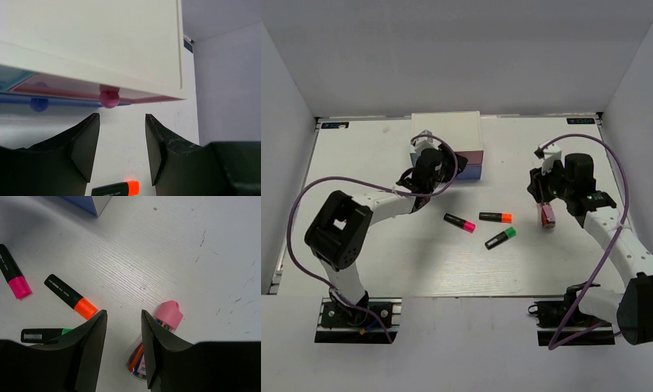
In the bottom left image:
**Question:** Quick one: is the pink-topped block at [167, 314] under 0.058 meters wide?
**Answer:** yes

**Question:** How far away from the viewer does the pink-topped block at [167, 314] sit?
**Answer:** 25.2 centimeters

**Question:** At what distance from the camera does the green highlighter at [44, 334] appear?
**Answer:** 27.0 centimeters

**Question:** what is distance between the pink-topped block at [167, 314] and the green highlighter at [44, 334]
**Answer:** 20.8 centimeters

